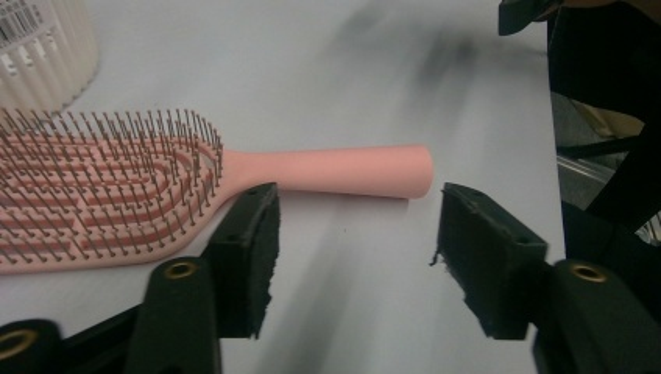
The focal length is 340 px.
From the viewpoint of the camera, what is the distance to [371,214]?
187 millimetres

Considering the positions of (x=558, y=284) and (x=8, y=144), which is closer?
(x=558, y=284)

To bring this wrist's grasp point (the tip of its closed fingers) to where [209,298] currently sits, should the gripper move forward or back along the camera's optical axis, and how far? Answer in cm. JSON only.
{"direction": "back", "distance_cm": 5.5}

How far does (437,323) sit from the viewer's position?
0.511 ft

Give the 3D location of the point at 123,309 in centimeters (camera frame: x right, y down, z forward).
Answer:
(-8.3, 4.9, 13.5)

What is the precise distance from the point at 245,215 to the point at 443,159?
175 millimetres

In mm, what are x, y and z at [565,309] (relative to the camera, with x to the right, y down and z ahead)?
(42, 22, 60)

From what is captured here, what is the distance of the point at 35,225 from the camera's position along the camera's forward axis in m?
0.135

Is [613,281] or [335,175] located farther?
[335,175]

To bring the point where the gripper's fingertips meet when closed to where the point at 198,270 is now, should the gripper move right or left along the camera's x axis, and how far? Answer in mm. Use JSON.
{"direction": "left", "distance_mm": 35}

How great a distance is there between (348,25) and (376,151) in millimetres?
187

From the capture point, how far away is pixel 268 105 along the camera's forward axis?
22.6cm

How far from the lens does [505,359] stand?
0.497 ft

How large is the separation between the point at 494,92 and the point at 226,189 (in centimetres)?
24.2

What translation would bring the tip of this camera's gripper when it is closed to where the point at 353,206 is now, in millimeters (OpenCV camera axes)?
(3, 3, 74)

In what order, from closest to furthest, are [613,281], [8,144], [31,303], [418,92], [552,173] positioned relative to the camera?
[613,281], [31,303], [8,144], [552,173], [418,92]

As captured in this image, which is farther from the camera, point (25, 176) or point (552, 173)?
point (552, 173)

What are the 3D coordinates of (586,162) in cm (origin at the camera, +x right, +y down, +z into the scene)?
(102.8, -9.8, 134.6)

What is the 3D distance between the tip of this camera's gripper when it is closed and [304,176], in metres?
0.059

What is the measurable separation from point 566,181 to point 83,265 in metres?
1.504

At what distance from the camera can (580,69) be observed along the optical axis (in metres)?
1.200

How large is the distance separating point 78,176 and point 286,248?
0.100 m

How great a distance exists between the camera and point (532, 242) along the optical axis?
6.9 centimetres

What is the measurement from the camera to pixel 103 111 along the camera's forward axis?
0.640 feet

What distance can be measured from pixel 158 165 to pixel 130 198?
0.021 meters

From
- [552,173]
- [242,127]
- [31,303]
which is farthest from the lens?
[552,173]

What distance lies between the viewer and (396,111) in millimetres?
247
